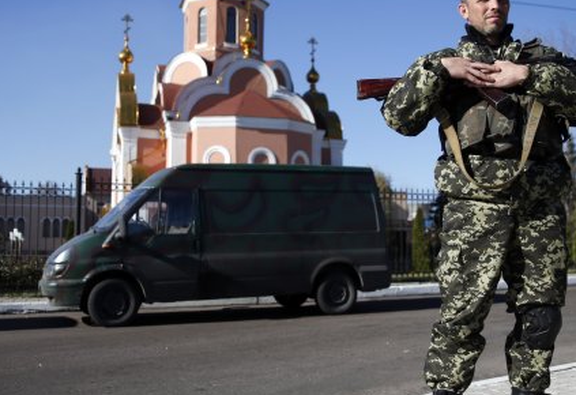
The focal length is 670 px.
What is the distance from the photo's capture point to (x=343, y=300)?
10.6 meters

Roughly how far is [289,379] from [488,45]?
3.48 meters

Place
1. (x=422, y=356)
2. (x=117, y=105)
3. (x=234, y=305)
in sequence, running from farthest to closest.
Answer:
(x=117, y=105) → (x=234, y=305) → (x=422, y=356)

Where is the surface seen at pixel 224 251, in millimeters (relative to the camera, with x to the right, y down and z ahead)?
(-941, 790, 9911)

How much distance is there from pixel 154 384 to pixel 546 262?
360 cm

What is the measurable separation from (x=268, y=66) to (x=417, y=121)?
33.2 m

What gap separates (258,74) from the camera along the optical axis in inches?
1330

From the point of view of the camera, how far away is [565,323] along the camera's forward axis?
29.1ft

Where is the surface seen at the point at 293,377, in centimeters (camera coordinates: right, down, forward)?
(5, 152, 568)

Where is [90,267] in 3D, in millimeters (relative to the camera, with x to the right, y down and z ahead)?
(-2703, 958, 9240)

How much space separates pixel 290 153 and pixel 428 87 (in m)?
27.3

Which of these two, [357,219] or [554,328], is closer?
[554,328]

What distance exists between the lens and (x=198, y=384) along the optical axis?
545 centimetres

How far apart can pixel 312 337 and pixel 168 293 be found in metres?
2.52

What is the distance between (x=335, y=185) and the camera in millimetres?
10821

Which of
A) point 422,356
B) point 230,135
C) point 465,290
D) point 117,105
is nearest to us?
point 465,290

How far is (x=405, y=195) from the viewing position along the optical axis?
17.3 meters

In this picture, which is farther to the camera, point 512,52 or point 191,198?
point 191,198

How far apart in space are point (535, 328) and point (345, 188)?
7.96 meters

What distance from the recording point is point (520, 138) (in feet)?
9.66

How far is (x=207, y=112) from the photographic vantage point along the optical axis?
30.0m

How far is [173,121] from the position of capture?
100 ft

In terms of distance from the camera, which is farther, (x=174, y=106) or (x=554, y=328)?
(x=174, y=106)
